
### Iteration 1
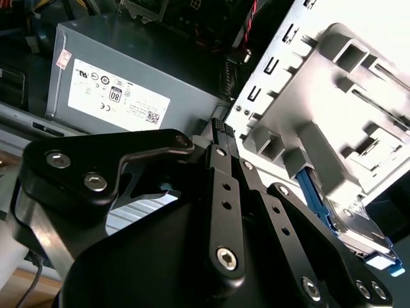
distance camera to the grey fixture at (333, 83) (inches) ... 13.3

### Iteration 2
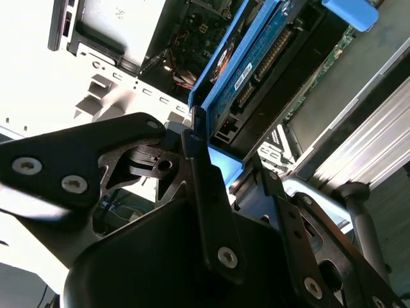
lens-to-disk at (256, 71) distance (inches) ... 4.7
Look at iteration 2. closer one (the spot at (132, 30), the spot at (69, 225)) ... spot at (69, 225)
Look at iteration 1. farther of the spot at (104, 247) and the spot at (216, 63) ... spot at (216, 63)
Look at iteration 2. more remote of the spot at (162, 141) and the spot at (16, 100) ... spot at (16, 100)
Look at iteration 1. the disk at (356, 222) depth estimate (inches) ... 12.3
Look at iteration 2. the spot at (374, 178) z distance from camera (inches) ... 21.3
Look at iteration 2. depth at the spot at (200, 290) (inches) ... 2.5
